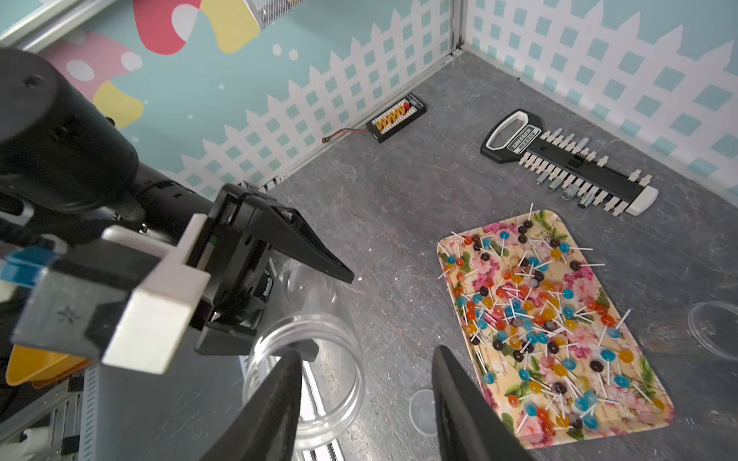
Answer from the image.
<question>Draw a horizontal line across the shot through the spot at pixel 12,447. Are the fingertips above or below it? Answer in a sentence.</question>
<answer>The fingertips appear above the spot at pixel 12,447 in the shot.</answer>
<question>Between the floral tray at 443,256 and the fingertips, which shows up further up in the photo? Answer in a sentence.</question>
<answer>In the photo, the floral tray at 443,256 appears further up.</answer>
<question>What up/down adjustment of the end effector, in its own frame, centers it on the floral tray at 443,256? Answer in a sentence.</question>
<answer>The gripper should go 179mm down.</answer>
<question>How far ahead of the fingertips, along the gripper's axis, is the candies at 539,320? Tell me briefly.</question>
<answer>Estimated 230mm.</answer>
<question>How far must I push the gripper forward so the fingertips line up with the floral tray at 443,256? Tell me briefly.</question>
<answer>Around 347mm to go.</answer>
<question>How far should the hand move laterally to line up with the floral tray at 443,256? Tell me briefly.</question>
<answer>Approximately 148mm right.</answer>
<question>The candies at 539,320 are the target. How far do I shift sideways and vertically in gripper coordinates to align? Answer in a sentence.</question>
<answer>Go 267mm right and 211mm down.</answer>
